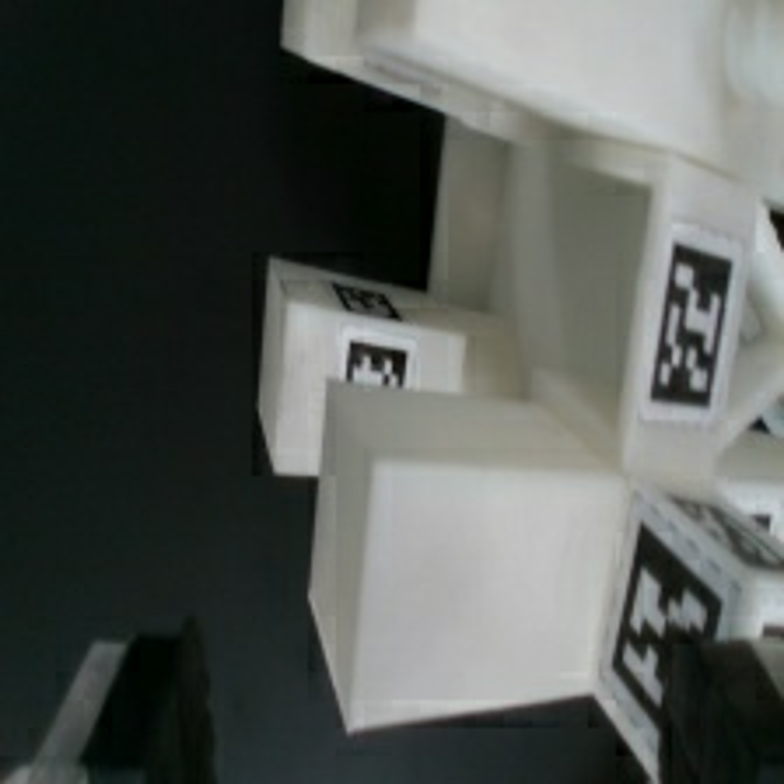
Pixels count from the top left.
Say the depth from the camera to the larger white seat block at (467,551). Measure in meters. 0.110
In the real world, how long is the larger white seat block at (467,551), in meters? 0.068
